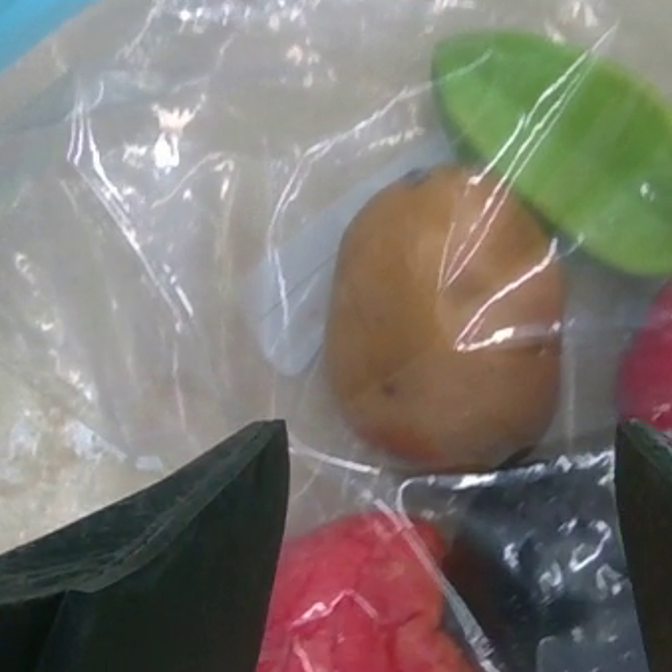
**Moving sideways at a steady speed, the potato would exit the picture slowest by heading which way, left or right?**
left

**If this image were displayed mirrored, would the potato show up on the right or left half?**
left

